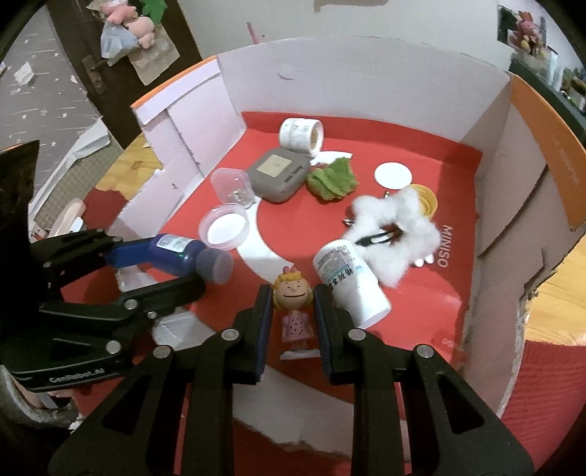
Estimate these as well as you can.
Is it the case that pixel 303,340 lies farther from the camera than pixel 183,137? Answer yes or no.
No.
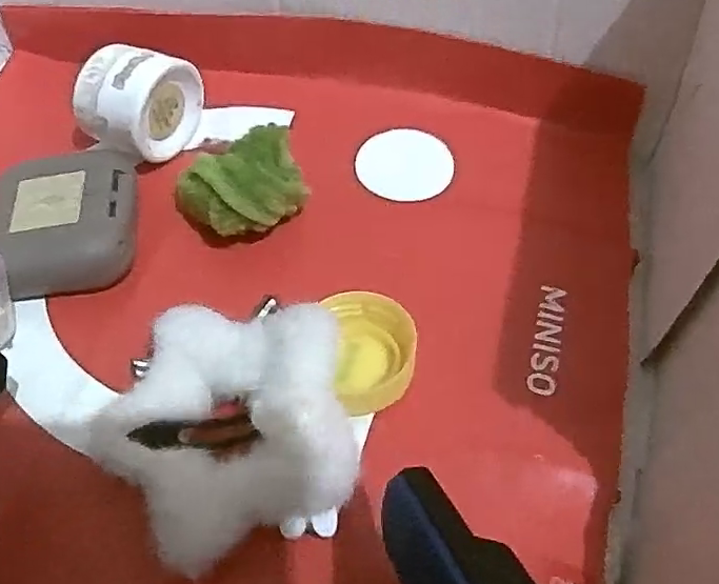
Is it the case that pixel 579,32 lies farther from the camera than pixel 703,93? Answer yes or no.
Yes.
